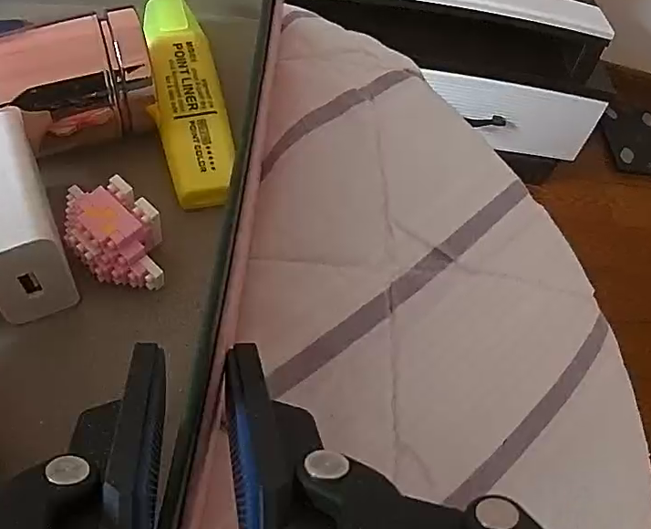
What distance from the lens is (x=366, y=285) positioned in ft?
0.573

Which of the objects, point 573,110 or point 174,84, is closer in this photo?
point 174,84

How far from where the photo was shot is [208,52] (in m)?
0.199

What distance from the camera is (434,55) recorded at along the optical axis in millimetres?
922

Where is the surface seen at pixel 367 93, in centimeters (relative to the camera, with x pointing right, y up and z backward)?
(1.9, 6.7, -21.7)

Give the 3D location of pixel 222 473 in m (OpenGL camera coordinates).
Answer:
(-0.025, -0.056, -0.141)

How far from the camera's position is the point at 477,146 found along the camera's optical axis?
213mm

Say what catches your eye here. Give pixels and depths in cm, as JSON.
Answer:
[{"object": "white charger", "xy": [10, 219], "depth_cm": 12.3}, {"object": "striped quilt", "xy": [411, 237], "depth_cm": 18.6}, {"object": "yellow highlighter", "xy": [192, 100], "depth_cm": 18.6}, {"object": "rose-gold tin", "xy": [69, 82], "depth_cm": 15.1}]

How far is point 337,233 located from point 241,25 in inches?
4.39

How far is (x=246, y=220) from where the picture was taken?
0.131m

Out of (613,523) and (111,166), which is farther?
(111,166)

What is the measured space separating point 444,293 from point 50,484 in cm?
13.4

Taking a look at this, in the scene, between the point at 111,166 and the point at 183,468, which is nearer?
the point at 183,468

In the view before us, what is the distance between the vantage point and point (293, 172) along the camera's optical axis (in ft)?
0.627

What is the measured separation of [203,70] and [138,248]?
3.11 inches

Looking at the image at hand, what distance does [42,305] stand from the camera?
0.144 m

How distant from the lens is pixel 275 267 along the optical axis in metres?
0.173

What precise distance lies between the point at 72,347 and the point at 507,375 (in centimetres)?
13.0
